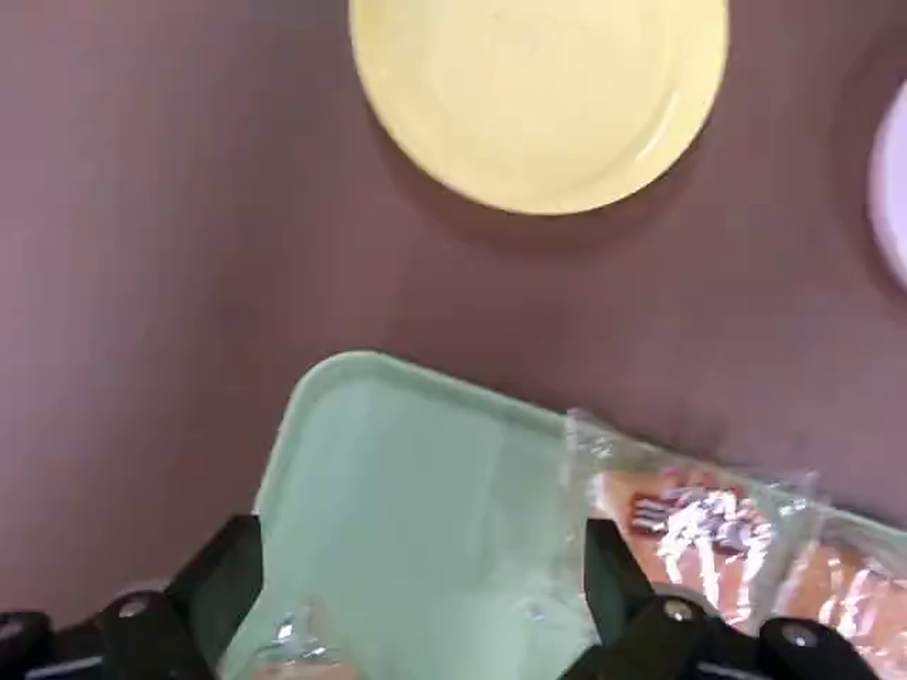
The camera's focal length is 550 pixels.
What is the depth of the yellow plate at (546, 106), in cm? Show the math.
Real size ~ 16.8 cm
Edge pixels: (373, 106), (710, 106)
Size in pixels = 710 - 373 = 337 px
Depth = focal length * real size / size in pixels = 550 * 16.8 / 337 = 27.4 cm
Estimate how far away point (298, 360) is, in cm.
27.5
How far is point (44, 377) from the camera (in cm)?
26.3
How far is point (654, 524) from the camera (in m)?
0.251
